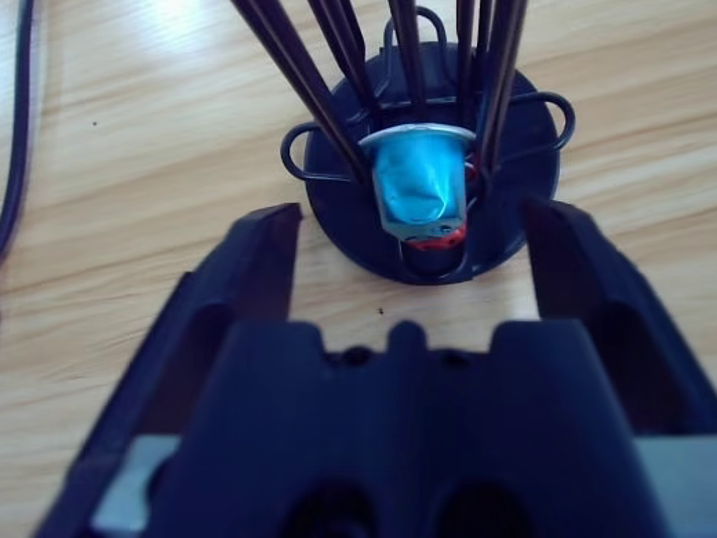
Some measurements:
Quick check: the blue capsule wider than 4.3 cm? Return a boolean. -> false
How far off is the blue capsule from whoever took this picture? Answer in a sentence. -> It's roughly 10.7 cm from the lens.
